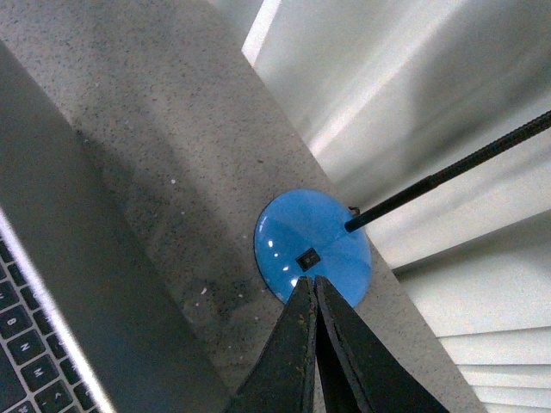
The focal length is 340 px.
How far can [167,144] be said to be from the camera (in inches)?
13.45

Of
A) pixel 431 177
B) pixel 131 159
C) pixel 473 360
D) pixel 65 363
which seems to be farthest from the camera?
pixel 473 360

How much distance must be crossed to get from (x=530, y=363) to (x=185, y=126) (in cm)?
41.2

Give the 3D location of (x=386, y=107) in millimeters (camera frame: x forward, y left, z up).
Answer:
(340, -110, 102)

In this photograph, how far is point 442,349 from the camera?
0.393 m

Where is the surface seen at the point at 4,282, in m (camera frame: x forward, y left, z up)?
(0.225, 0.180, -0.048)

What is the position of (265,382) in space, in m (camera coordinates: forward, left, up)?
(0.061, 0.002, -0.031)

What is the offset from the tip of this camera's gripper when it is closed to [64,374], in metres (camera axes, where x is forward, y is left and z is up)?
(0.120, 0.145, -0.084)

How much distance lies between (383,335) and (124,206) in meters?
0.289

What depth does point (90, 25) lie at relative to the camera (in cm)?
36.2

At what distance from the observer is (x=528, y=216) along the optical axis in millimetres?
281

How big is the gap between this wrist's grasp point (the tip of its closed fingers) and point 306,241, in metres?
0.243

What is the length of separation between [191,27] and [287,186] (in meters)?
0.242

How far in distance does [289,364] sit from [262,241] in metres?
0.268

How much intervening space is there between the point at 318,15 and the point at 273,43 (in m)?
0.064

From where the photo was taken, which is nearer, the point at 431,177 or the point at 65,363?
the point at 65,363

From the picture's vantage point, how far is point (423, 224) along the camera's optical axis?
1.144 ft

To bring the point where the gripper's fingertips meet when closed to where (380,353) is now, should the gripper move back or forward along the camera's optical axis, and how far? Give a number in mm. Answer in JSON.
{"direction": "back", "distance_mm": 31}

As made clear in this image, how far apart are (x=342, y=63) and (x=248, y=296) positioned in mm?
296

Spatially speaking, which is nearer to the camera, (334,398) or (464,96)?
(334,398)

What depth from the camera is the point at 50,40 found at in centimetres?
33.2

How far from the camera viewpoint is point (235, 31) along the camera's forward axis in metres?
0.466

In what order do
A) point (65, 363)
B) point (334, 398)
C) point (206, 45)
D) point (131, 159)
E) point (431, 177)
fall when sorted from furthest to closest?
point (206, 45), point (131, 159), point (431, 177), point (65, 363), point (334, 398)

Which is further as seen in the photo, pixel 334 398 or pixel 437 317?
pixel 437 317

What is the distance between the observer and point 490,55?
11.01 inches

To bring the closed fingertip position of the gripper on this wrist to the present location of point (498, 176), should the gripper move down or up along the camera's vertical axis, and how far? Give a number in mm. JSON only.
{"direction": "up", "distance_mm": 49}

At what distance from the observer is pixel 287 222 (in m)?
0.348
